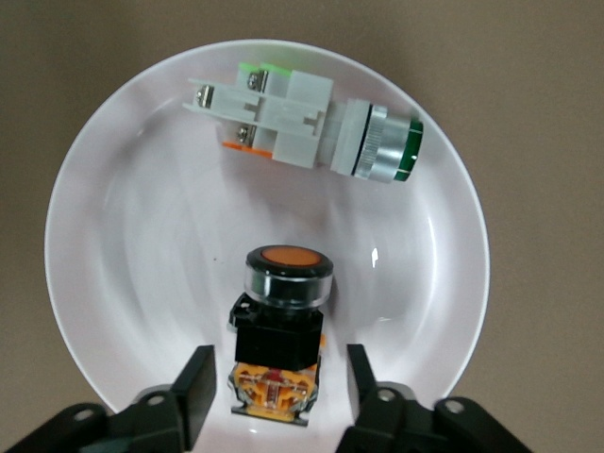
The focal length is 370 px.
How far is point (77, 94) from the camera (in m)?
0.164
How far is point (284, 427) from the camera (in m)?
0.173
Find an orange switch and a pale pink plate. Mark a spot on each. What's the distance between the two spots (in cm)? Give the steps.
Orange switch: at (283, 316), depth: about 14.1 cm
Pale pink plate: at (104, 236), depth: about 16.9 cm
Difference in the image plane: about 9.0 cm
Depth difference = 16.9 - 14.1 = 2.8 cm
Straight-line distance = sqrt(difference in the image plane^2 + depth difference^2) = sqrt(9.0^2 + 2.8^2) = 9.4 cm
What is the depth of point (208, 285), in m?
0.171
